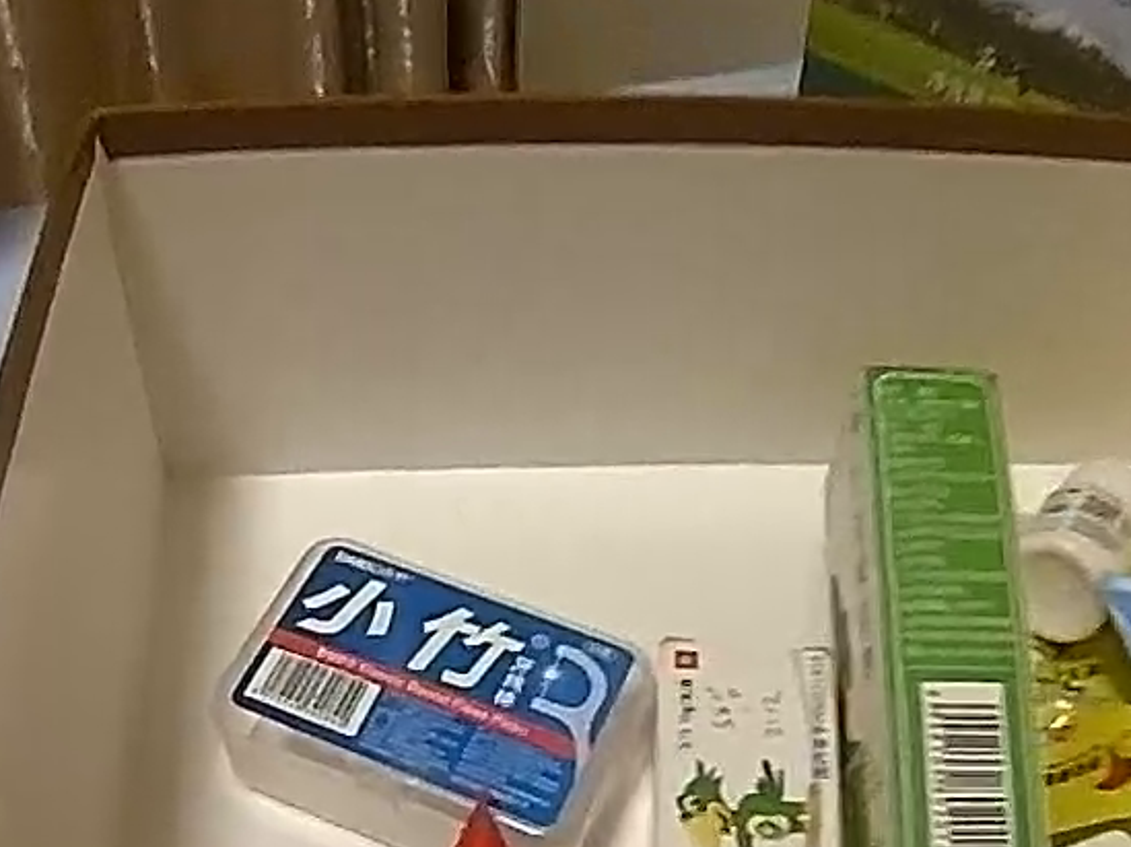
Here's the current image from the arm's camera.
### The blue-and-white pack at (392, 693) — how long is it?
Probably 3.3 inches.

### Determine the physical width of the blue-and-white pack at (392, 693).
Around 2.3 inches across.

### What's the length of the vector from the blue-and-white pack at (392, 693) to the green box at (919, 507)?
Looks like 4.5 inches.

